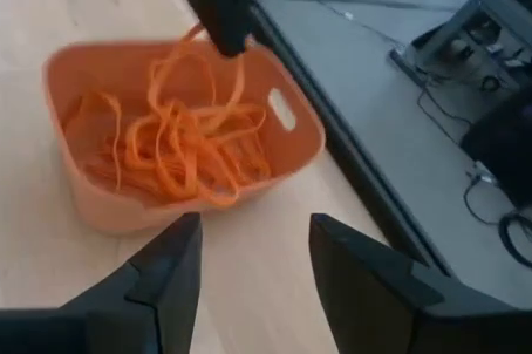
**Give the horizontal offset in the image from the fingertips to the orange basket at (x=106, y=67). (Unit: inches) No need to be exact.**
3 inches left.

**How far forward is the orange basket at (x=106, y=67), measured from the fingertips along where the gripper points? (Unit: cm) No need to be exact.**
Around 13 centimeters.

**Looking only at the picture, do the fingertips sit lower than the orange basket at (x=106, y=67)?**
Yes.

